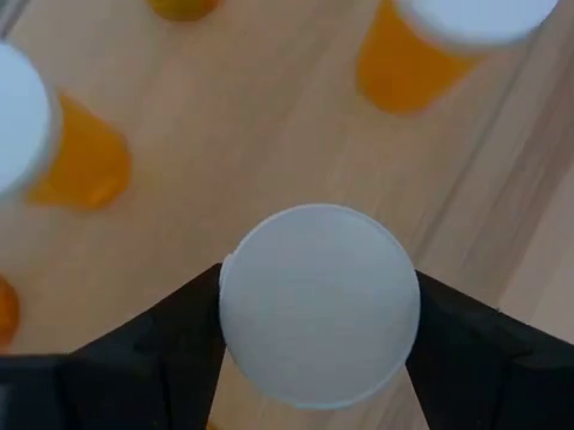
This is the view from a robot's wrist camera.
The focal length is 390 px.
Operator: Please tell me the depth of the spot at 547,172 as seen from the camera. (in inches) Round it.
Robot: 8 inches
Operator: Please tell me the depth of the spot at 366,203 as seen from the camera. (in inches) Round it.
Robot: 7 inches
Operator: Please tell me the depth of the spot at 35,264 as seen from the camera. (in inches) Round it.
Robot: 6 inches
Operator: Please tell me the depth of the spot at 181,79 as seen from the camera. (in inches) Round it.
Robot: 7 inches
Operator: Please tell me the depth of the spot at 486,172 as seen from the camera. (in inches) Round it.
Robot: 8 inches
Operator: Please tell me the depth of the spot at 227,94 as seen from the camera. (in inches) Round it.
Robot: 7 inches
